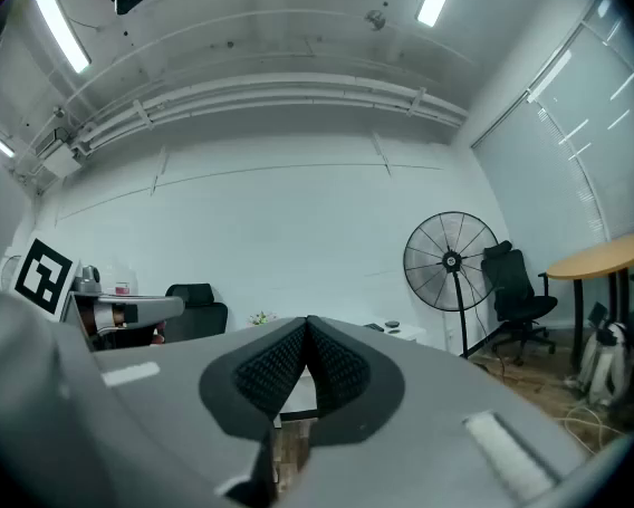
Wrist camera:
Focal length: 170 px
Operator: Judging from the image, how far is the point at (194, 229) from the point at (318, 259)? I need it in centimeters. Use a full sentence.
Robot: The point at (318, 259) lies at a distance from the point at (194, 229) of about 107.5 cm.
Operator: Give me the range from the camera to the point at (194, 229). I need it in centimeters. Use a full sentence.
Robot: The point at (194, 229) is at a depth of 121.4 cm.
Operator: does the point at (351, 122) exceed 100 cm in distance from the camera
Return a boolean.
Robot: True
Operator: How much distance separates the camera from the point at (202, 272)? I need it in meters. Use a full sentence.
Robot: From the lens, the point at (202, 272) is about 1.162 m away.
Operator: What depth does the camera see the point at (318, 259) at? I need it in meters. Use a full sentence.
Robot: The camera is separated from the point at (318, 259) by 1.302 m.
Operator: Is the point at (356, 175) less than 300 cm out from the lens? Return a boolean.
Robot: True
